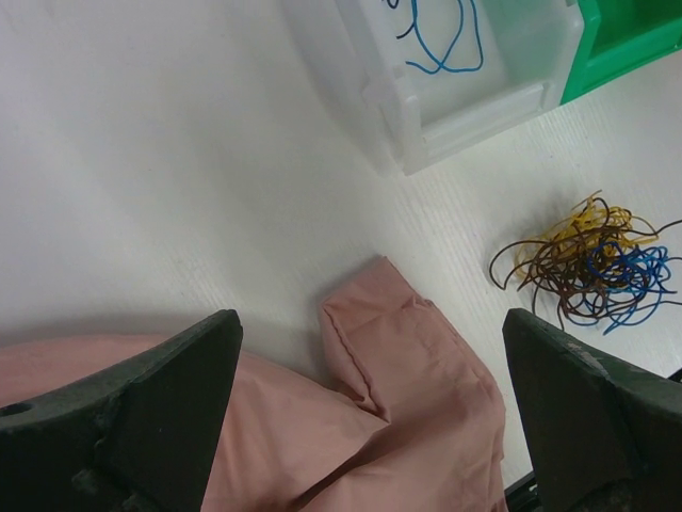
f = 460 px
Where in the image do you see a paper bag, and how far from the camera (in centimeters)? paper bag not visible
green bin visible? yes
